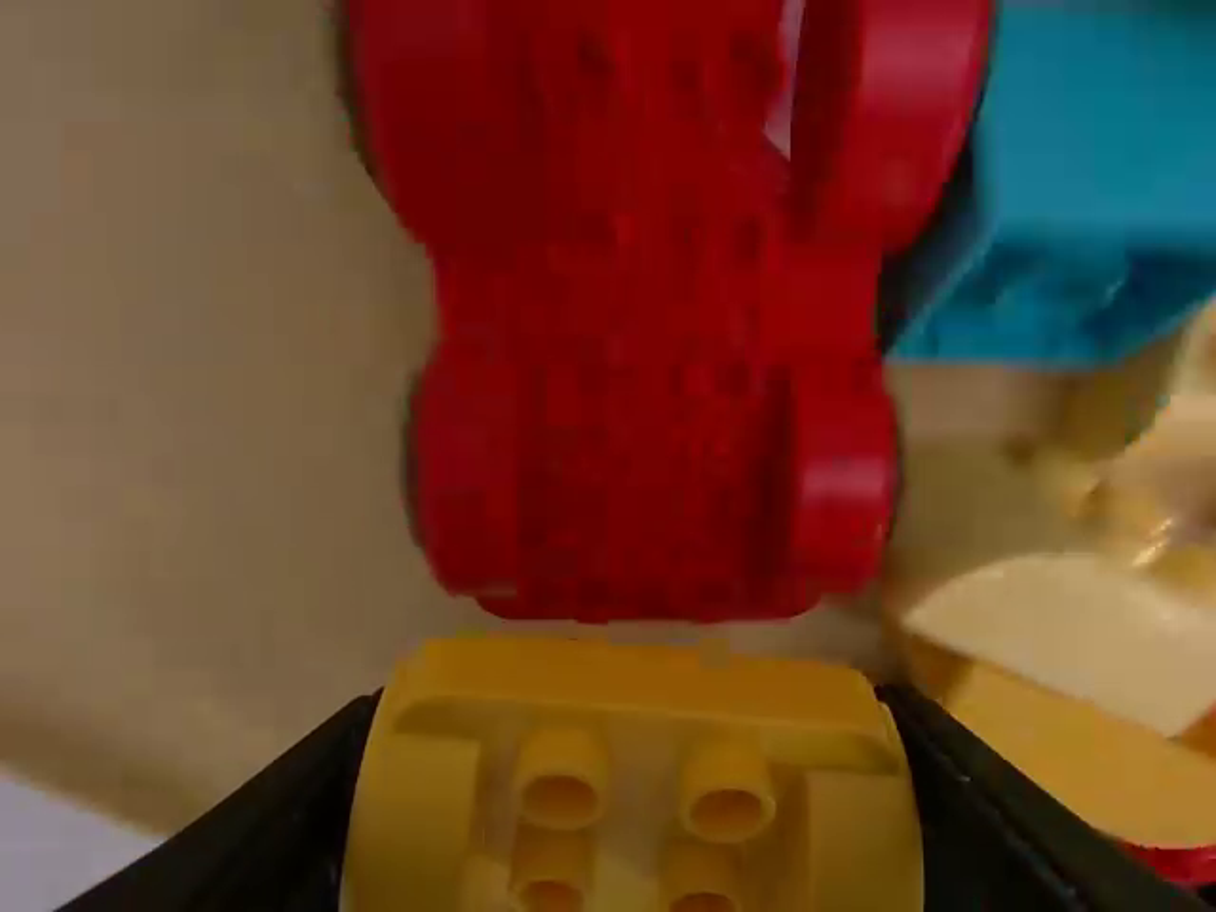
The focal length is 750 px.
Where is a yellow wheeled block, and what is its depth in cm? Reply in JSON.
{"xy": [542, 774], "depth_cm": 6.7}
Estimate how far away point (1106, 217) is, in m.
0.065
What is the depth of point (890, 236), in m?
0.068
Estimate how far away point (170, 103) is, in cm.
8.9
